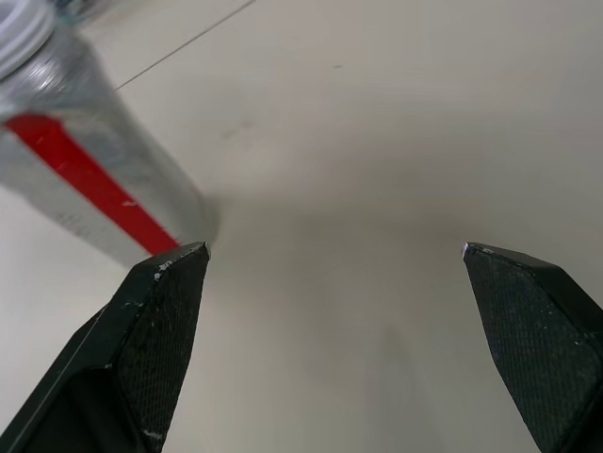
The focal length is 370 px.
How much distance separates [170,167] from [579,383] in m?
0.141

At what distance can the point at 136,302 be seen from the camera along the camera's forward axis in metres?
0.064

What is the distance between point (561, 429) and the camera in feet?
0.204

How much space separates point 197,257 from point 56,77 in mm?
64

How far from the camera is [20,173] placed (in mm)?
108

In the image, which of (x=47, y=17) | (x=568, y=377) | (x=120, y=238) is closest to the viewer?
(x=568, y=377)

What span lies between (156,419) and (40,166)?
84 millimetres

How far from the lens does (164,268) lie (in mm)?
73

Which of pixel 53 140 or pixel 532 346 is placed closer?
pixel 532 346

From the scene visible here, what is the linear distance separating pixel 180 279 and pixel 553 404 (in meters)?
0.075

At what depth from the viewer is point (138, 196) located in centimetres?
13.3

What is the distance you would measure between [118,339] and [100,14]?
346 millimetres

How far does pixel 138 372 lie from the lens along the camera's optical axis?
6.1cm

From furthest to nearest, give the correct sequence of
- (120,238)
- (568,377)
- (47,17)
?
1. (120,238)
2. (47,17)
3. (568,377)

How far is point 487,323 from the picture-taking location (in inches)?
3.49

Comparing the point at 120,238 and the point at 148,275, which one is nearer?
the point at 148,275

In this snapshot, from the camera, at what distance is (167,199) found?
14.4 cm

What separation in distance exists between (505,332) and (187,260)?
0.238 feet

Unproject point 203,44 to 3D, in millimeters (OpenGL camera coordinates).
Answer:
(-69, 130, -263)

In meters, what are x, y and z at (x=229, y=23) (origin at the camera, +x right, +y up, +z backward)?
(-0.052, 0.150, -0.270)

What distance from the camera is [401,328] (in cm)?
12.7

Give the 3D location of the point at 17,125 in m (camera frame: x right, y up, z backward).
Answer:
(-0.077, 0.028, -0.100)

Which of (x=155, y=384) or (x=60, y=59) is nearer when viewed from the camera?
(x=155, y=384)
